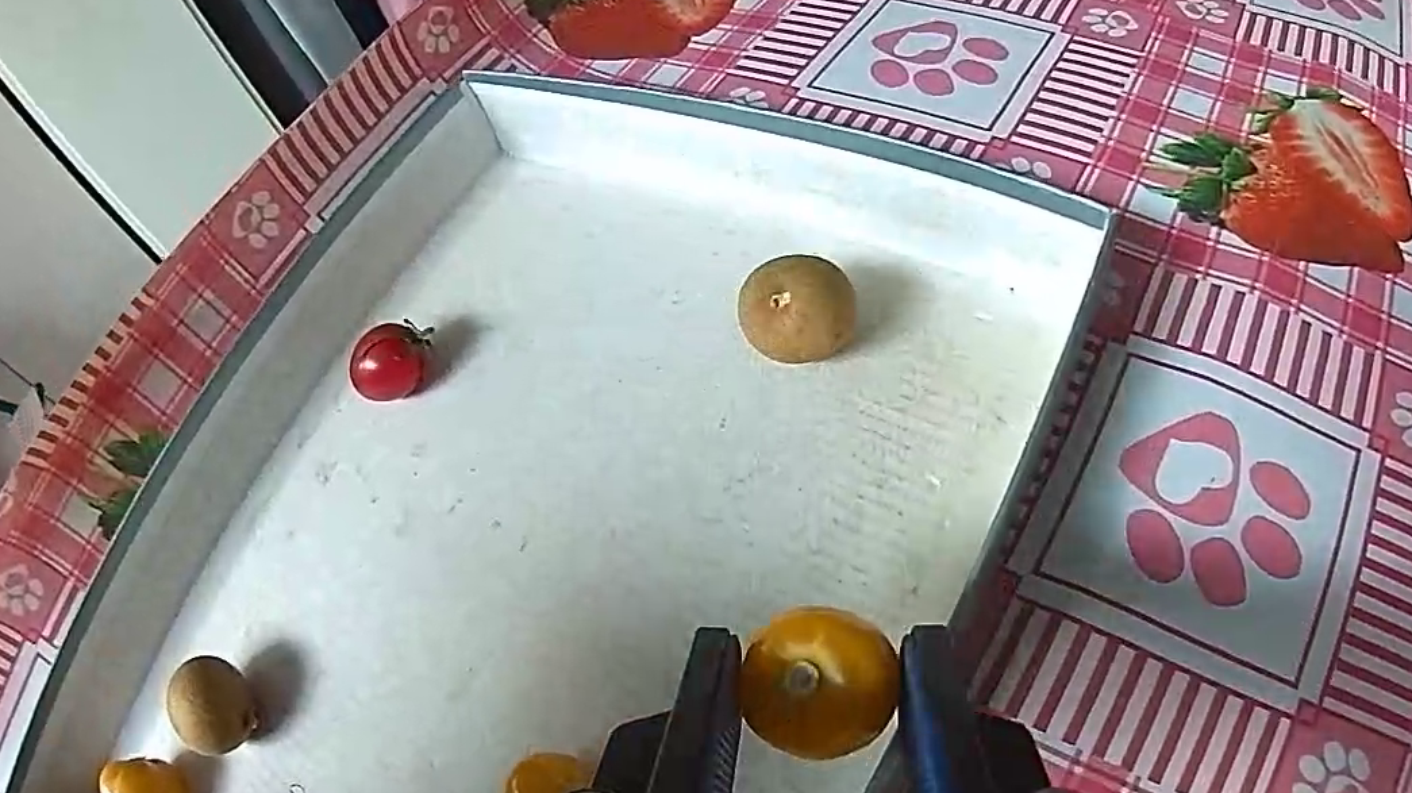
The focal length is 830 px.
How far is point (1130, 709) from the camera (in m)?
0.15
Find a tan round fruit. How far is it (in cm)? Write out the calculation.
Pixel: (793, 300)
Edge pixels: (738, 309), (855, 309)
Apparent span = 855 − 738 = 117 px
Real span ≈ 2.8 cm
Distance = focal length × real span / apparent span = 830 × 2.8 / 117 = 19.9 cm
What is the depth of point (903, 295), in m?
0.20
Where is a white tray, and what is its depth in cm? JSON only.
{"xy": [470, 574], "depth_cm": 18.8}
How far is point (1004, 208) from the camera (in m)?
0.19
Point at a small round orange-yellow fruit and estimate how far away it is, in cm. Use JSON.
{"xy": [816, 678], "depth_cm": 11.6}
